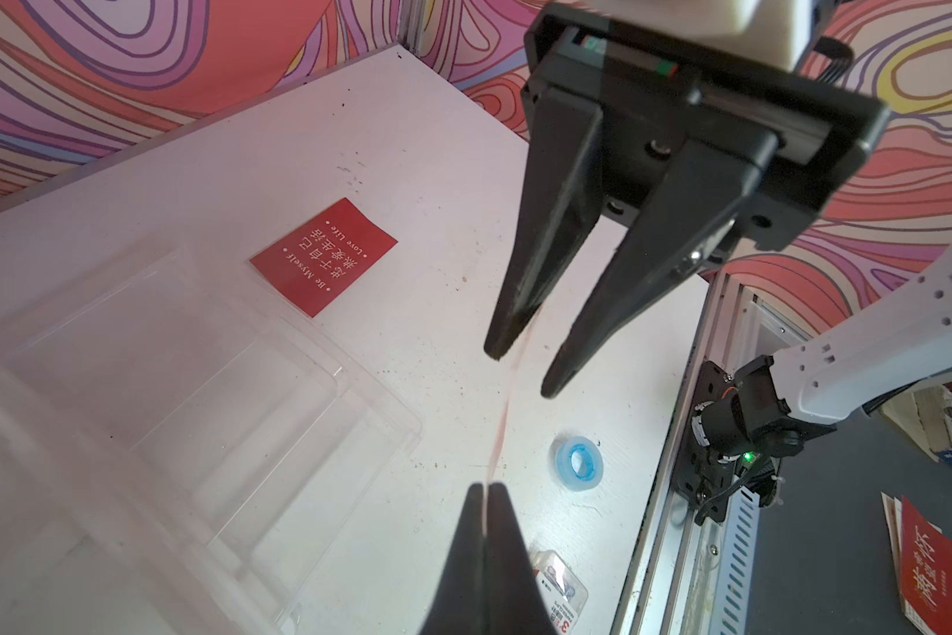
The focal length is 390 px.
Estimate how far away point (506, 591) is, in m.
0.063
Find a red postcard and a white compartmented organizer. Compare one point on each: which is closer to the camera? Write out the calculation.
Red postcard: at (313, 264), depth ≈ 46.4 cm
White compartmented organizer: at (162, 441), depth ≈ 33.5 cm
Comparison: 33.5 < 46.4
Closer to the camera: white compartmented organizer
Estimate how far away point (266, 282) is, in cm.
43.3
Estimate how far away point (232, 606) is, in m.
0.299
